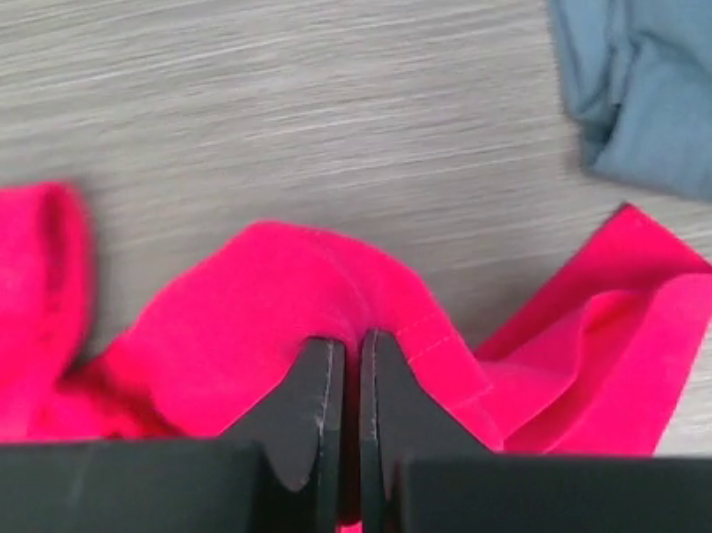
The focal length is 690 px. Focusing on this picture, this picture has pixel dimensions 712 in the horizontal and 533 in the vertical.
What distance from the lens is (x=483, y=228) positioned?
0.320 meters

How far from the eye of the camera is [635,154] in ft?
0.935

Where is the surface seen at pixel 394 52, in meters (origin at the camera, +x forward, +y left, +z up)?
(0.325, -0.018, 0.101)

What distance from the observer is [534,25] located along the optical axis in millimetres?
318

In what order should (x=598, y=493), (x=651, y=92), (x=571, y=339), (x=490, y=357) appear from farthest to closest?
(x=490, y=357)
(x=651, y=92)
(x=571, y=339)
(x=598, y=493)

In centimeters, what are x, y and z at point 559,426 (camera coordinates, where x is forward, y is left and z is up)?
(25.4, -7.5, -5.9)

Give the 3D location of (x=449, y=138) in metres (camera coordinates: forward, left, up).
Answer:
(0.322, -0.044, 0.060)

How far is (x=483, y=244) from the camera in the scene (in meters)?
0.320

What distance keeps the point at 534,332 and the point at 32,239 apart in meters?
0.226

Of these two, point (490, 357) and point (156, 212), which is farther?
point (156, 212)

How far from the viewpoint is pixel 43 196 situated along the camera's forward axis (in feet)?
1.027

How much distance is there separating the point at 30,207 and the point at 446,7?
0.210m

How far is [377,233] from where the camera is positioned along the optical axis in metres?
0.326

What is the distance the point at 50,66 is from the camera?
34.4 cm

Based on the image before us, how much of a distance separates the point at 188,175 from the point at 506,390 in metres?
0.184

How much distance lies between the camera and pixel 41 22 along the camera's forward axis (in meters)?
0.344

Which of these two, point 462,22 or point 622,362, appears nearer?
point 622,362

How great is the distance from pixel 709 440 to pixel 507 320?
0.106m

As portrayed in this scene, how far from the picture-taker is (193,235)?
336mm

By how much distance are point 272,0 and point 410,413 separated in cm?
28.3

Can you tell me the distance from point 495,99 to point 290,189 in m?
0.105

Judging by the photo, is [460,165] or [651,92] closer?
[651,92]

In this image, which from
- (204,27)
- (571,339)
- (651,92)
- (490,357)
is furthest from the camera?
(204,27)
